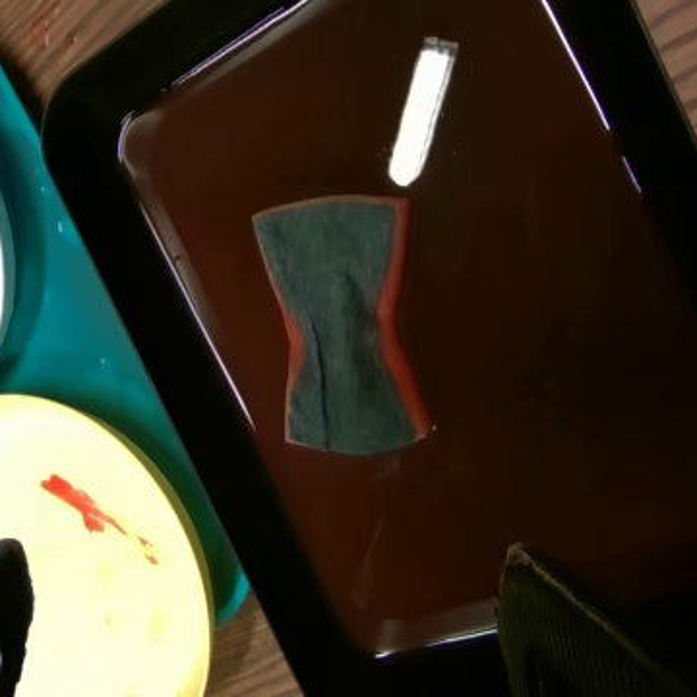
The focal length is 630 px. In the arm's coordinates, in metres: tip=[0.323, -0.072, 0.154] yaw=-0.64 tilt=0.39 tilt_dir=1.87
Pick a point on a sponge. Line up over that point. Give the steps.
Sponge: at (339, 324)
Going straight down, the gripper lands at: (384, 372)
Offset right in the picture ≈ -0.016 m
Offset up in the picture ≈ 0.017 m
Picture right, in the arm's axes = (cos(yaw), sin(yaw)) = (cos(-0.64), sin(-0.64)) = (0.802, -0.597)
Picture up, in the arm's axes = (-sin(yaw), cos(yaw)) = (0.597, 0.802)
Move = offset right · picture right + offset up · picture up = -0.016 · (0.802, -0.597) + 0.017 · (0.597, 0.802) = (-0.003, 0.023) m
Goal = tip + move = (0.323, -0.072) + (-0.003, 0.023) = (0.320, -0.049) m
Distance to move = √((-0.003)² + 0.023²) = 0.023 m
Lined up before moving (within 0.02 m)? 0.023 ≥ 0.02, so no
